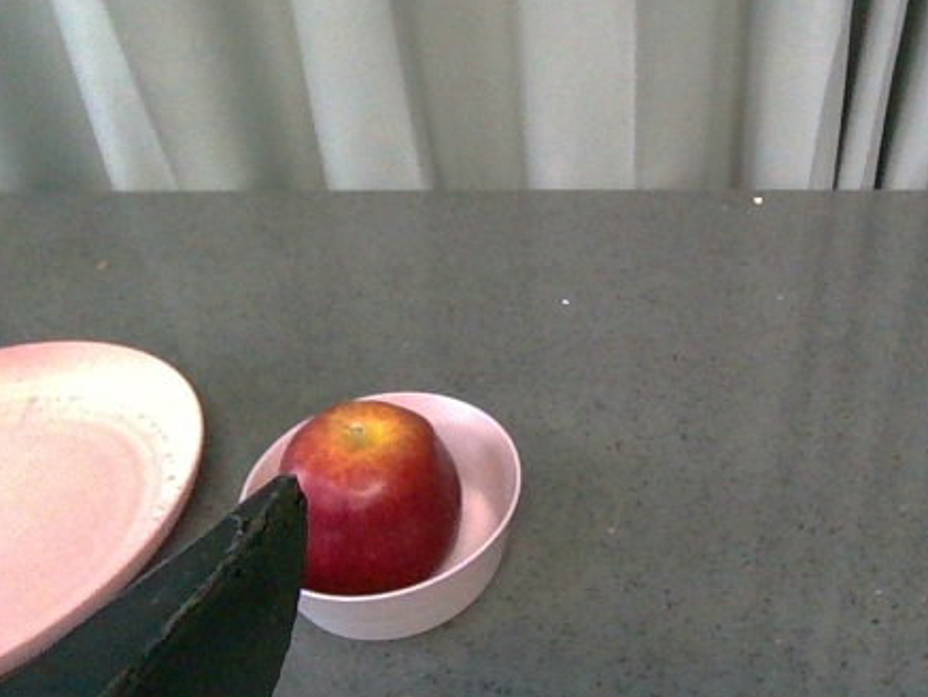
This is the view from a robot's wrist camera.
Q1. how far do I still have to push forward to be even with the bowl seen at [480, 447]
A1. around 23.8 cm

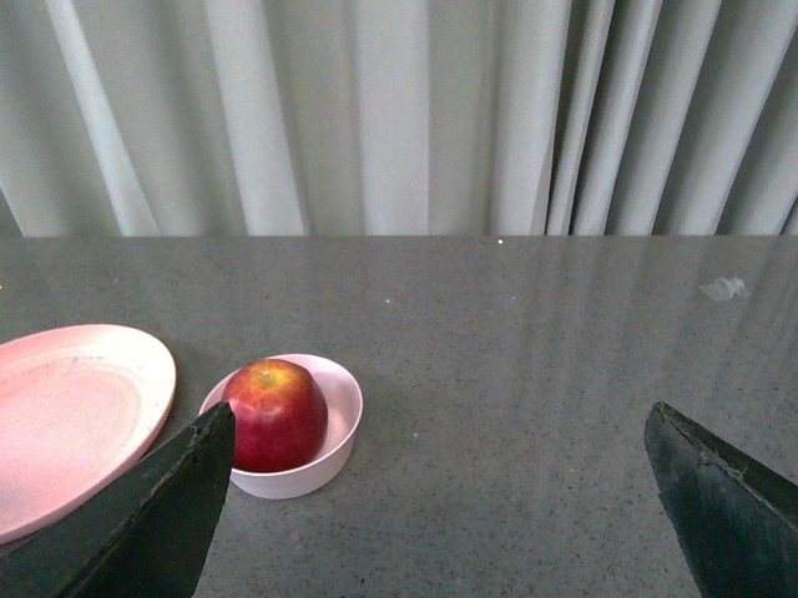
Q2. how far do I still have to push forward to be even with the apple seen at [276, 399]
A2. around 18.3 cm

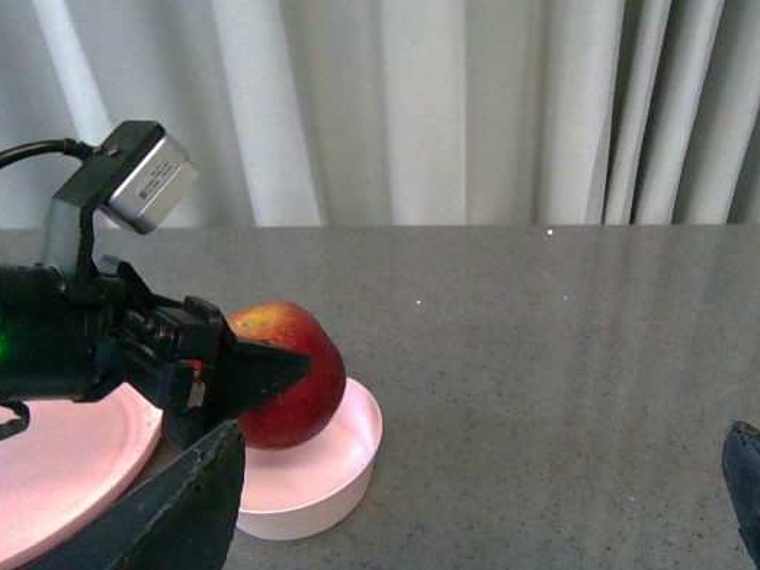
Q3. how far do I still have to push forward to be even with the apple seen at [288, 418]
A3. around 18.0 cm

